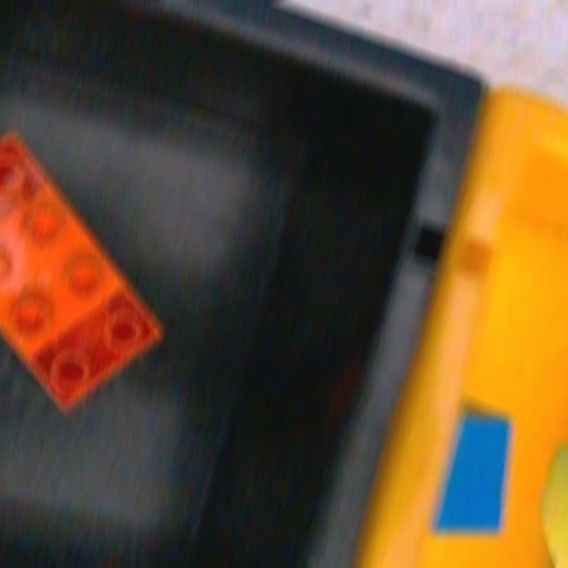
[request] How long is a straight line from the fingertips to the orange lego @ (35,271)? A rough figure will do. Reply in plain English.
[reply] The fingertips are 92 millimetres from the orange lego @ (35,271).
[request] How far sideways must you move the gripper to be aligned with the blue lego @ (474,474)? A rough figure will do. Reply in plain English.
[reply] Should be 61 millimetres right.
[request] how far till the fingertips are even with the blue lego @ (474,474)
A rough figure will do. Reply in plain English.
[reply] The blue lego @ (474,474): 64 millimetres.
